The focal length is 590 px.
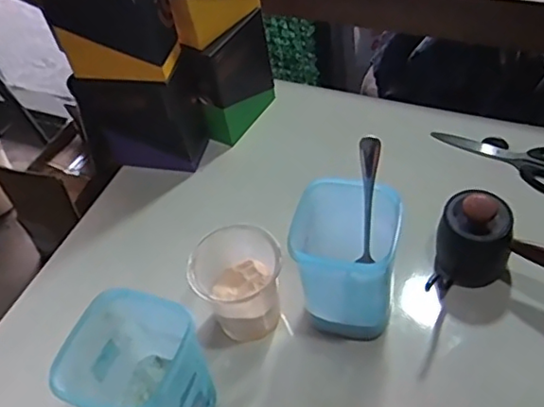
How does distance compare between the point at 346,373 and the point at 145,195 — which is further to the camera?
the point at 145,195

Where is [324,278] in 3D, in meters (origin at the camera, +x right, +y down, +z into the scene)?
(0.048, 0.064, 0.534)

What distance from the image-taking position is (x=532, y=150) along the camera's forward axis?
72.2cm

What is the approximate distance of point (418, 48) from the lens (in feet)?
3.260

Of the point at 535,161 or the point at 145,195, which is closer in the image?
the point at 535,161

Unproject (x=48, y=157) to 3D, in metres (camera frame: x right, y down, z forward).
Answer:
(-0.652, -0.144, 1.791)

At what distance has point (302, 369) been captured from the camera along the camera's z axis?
60.0 centimetres

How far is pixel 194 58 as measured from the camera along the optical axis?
0.710 metres

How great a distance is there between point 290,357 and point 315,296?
0.076 metres

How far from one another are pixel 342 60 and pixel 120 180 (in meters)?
0.769

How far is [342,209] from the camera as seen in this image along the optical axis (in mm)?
581

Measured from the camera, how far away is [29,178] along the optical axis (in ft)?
5.139

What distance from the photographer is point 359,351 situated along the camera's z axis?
0.607 metres

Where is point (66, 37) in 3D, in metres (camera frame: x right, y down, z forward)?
(-0.225, -0.185, 0.653)

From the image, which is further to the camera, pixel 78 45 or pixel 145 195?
pixel 145 195

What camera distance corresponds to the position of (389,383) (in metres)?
0.594

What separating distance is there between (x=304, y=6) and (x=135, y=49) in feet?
0.974

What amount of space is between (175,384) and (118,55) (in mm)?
357

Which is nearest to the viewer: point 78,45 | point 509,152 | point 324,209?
point 324,209

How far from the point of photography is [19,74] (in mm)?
2276

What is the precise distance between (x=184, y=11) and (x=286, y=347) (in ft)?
1.260

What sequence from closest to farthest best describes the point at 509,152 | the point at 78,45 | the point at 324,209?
the point at 324,209, the point at 78,45, the point at 509,152

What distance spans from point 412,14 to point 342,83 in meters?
0.701
